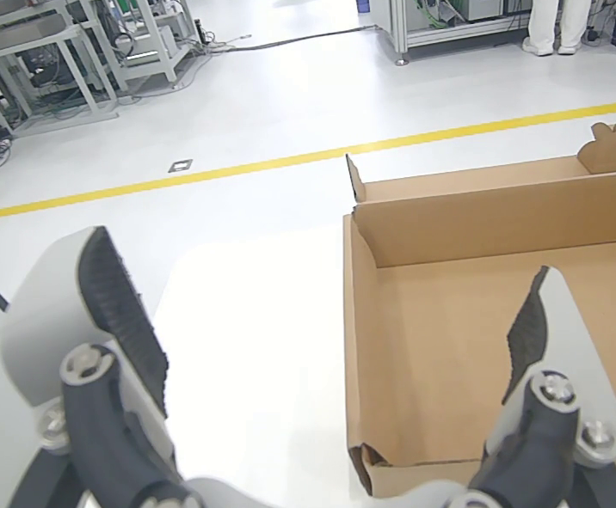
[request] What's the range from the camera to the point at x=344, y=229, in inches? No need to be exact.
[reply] 14 inches
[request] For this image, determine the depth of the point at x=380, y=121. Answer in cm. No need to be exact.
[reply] 228 centimetres
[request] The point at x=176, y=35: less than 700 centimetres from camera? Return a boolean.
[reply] True
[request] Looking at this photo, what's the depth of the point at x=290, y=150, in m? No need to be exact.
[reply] 2.24 metres
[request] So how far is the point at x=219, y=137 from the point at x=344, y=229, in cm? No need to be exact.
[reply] 236 centimetres
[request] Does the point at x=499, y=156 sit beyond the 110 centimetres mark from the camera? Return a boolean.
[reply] True
